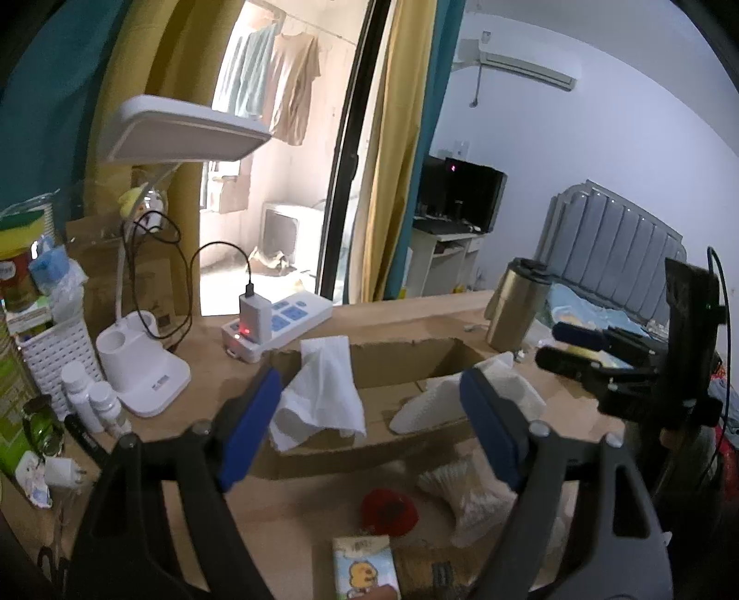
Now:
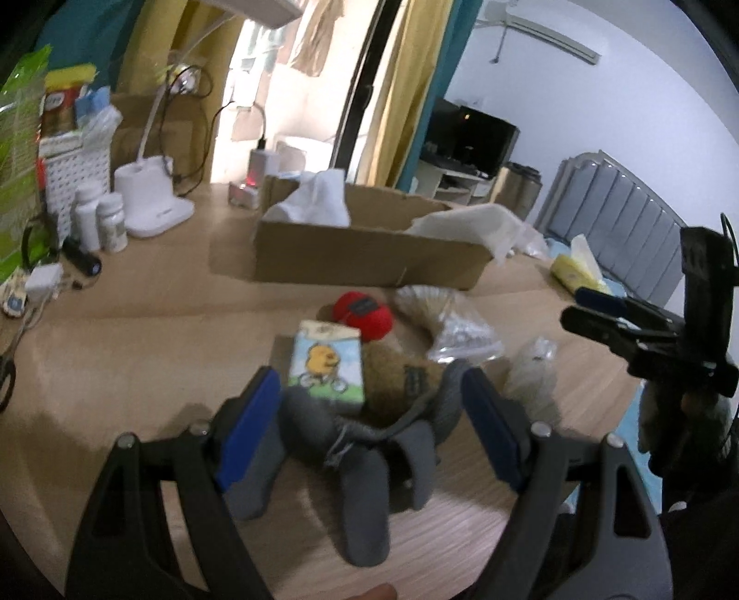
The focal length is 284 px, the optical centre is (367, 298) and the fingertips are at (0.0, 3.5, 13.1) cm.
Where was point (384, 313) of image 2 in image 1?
[409, 511]
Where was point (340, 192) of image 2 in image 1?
[348, 376]
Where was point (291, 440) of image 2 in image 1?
out of view
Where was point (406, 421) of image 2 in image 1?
out of view
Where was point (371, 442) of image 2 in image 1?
out of view
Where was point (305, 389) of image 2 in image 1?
out of view
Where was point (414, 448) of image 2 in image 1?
out of view
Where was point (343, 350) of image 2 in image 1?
[378, 563]
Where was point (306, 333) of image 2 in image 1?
[344, 552]
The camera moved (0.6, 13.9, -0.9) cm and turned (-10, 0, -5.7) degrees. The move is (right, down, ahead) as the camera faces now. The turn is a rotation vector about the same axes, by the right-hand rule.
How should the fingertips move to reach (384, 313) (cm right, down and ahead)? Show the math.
Same point in image 1: (409, 511)
Lens distortion: too large to triangulate
Depth by eye ≈ 22.7 cm
Right of the camera = (x - centre x) * depth / focal length = (384 - 367) * 22.7 / 284 = 1.4 cm
Down from the camera = (y - centre y) * depth / focal length = (313 - 298) * 22.7 / 284 = 1.2 cm
From the fingertips = (right, down, depth) - fingertips = (1.4, 1.2, 22.7) - (0.0, 3.5, 13.1) = (1.4, -2.3, 9.6) cm
Between the fingers? no
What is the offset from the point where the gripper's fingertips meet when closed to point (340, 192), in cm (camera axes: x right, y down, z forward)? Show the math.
Same point in image 1: (348, 376)
Lens distortion: small
Without the rotation = (348, 376) rotated by (10, 0, 5.7) degrees = (344, 323)
Disparity in y = 323 - 192 = 131 px
Pixels from centre = 323 - 298 = 25 px
Depth = (focal length * move down - pixels from centre * move ahead) / disparity = (284 * 13.9 - 25 * (-0.9)) / 131 = (3947.6 - (-22.5)) / 131 = 3970.1 / 131 = 30.3 cm
Right of the camera ≈ -3.0 cm
Down from the camera ≈ -12.0 cm
From the fingertips = (right, down, depth) - fingertips = (-3.0, -12.0, 30.3) - (0.0, 3.5, 13.1) = (-3.0, -15.5, 17.2) cm
Between the fingers? no
